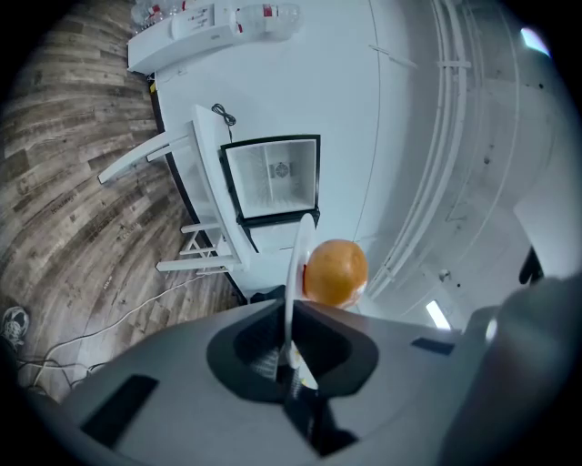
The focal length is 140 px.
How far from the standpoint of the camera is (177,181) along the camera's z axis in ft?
3.539

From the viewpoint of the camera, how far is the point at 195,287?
4.080 feet

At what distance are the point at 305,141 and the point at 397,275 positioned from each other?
2750mm

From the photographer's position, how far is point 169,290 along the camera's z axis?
0.863 metres

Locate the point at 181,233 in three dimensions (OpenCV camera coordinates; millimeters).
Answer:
(-1079, 1, 1153)

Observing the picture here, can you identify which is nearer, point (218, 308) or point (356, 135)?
point (356, 135)

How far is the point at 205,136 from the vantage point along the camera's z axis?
1.373 ft

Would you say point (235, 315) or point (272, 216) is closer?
point (235, 315)

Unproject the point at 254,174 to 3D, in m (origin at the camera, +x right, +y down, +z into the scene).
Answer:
(-0.227, -0.371, 0.808)

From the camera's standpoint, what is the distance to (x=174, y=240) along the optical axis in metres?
1.036

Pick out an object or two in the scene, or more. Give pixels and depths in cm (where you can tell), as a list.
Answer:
- boxy fridge (272, 177)
- white bench (208, 177): 48.6 cm

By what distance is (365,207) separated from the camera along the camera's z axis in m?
1.720

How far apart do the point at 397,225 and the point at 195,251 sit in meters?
2.903

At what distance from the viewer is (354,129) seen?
3.581ft

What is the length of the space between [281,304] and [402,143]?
2083 mm

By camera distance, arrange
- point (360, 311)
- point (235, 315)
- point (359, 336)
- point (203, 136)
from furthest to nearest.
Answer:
point (360, 311) > point (203, 136) > point (235, 315) > point (359, 336)

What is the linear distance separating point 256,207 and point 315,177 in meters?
0.387

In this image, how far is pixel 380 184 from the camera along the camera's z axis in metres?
1.519
